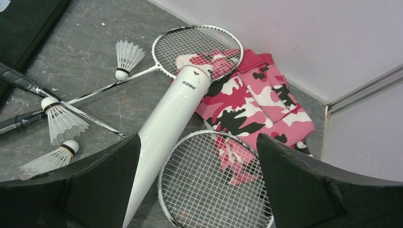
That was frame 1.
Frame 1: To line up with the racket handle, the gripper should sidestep left.
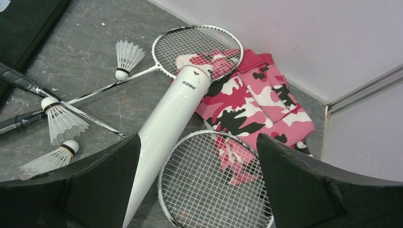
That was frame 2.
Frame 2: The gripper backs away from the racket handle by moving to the right.
